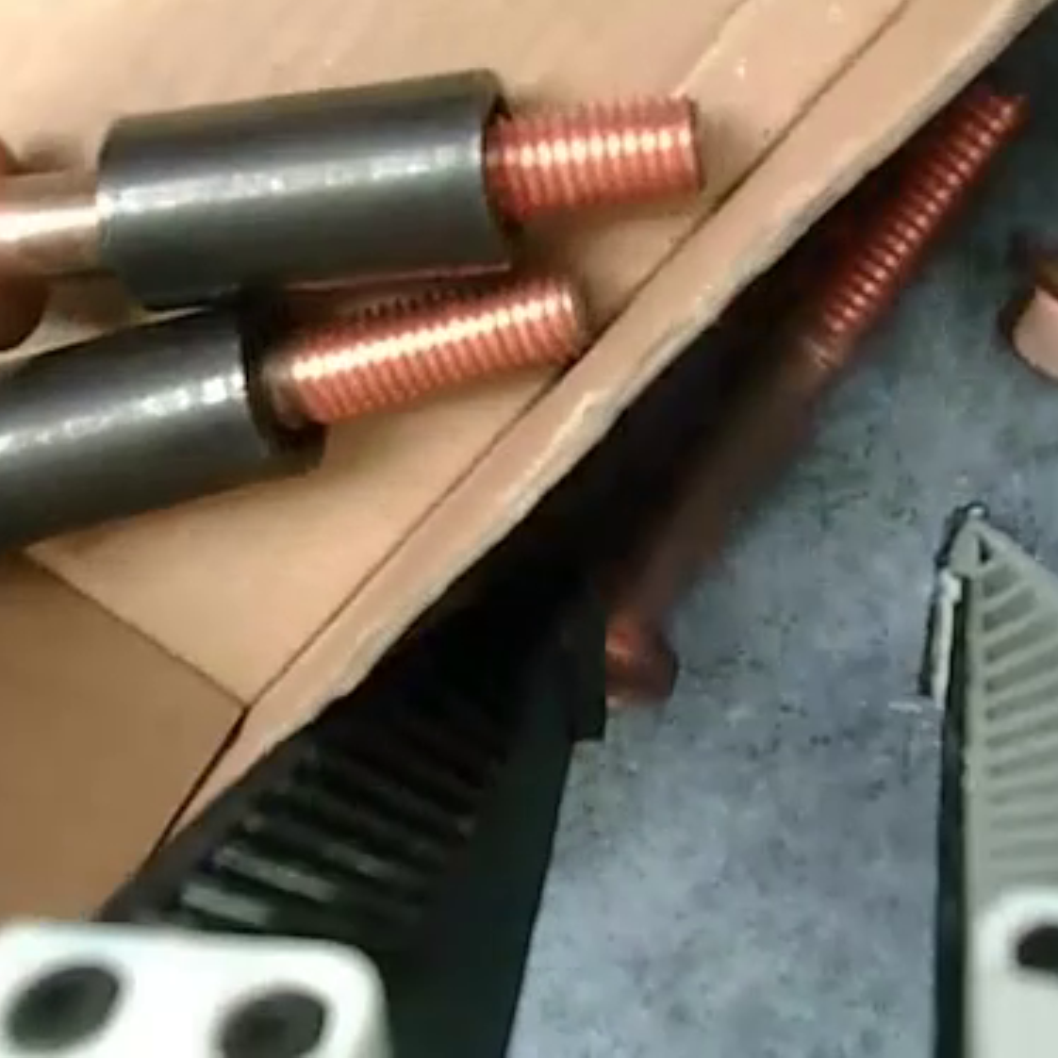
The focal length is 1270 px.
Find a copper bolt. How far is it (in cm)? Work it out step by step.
Pixel: (338, 371)
Edge pixels: (267, 389), (583, 310)
Size in pixels = √((583 − 267)² + (389 − 310)²) = 326 px
Real size ≈ 2.9 cm
Depth = focal length × real size / size in pixels = 1270 × 2.9 / 326 = 11.3 cm
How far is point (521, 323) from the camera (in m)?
0.11
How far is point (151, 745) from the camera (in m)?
0.13
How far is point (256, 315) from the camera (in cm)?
11.5
